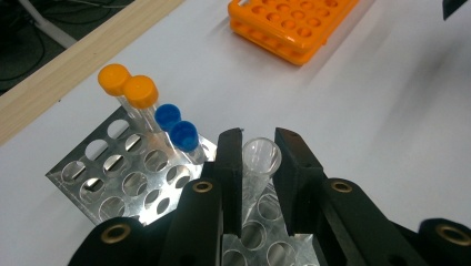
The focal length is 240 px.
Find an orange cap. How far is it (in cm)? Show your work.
Pixel: (139, 90)
Opposite edges: (128, 79), (153, 104)
Span in the image = √((153 - 128)² + (104 - 79)²) = 35 px
Actual span ≈ 2.3 cm
Distance from the camera = focal length · actual span / span in the image = 240 · 2.3 / 35 = 15.8 cm
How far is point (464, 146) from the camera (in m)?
0.268
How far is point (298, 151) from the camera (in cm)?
8.7
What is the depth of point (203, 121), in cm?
28.9
